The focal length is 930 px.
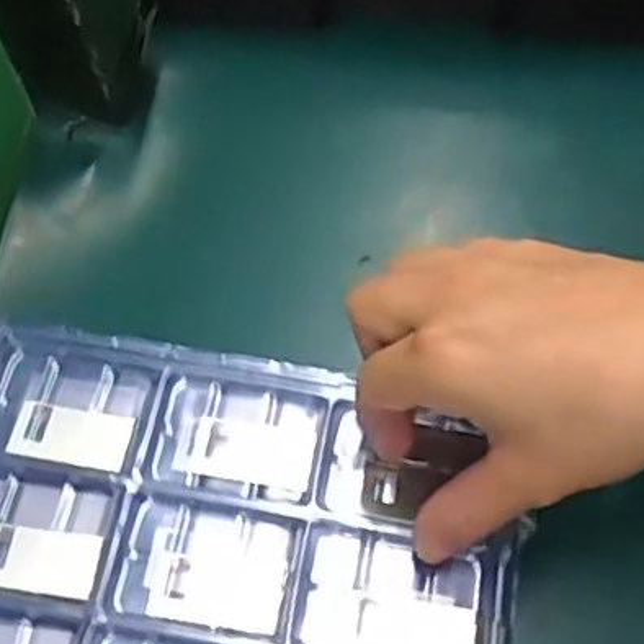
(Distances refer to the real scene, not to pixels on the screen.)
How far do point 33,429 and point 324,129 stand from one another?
20.1cm

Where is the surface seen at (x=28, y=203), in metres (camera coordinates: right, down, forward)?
(-0.135, -0.054, 0.422)

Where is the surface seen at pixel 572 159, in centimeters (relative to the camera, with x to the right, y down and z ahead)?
(12.5, -8.1, 46.2)

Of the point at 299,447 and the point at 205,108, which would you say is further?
the point at 205,108

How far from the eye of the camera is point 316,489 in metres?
0.33

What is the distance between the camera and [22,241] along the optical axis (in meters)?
0.41

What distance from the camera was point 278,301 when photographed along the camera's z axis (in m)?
0.41

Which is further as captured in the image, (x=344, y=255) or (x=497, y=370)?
(x=344, y=255)

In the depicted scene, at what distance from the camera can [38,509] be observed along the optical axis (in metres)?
0.33

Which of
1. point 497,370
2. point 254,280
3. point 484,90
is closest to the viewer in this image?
point 497,370

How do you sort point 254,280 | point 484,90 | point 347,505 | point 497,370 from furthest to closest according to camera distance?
point 484,90, point 254,280, point 347,505, point 497,370

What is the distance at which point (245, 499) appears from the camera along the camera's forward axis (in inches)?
12.96

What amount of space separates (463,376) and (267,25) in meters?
0.26

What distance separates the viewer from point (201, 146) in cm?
44.0

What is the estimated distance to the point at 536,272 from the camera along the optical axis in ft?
0.92

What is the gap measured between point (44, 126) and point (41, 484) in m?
0.18

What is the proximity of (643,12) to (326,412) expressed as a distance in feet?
0.84

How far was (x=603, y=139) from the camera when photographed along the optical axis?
1.506 feet

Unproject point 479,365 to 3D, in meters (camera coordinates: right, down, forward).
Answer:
(0.045, 0.012, 0.267)

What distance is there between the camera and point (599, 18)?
0.45 m

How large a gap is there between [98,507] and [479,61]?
0.928 ft

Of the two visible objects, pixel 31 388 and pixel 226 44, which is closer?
pixel 31 388

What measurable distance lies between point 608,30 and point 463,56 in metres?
0.07
